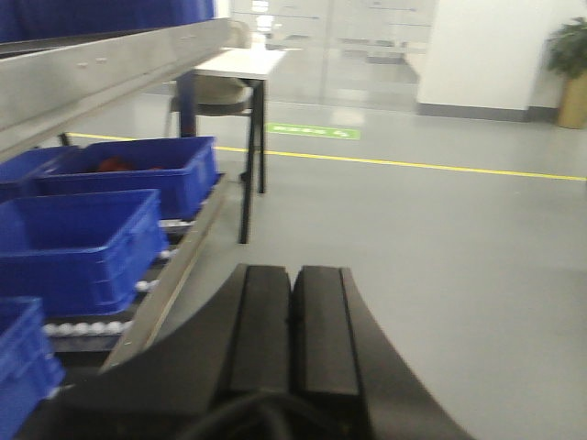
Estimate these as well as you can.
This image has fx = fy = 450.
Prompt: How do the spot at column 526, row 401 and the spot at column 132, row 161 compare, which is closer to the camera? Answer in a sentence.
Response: The spot at column 526, row 401 is nearer.

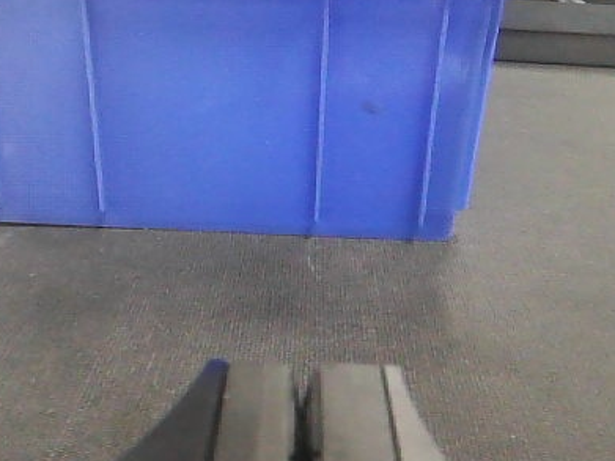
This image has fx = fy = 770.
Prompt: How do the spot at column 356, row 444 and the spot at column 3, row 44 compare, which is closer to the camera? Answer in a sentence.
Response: The spot at column 356, row 444 is nearer.

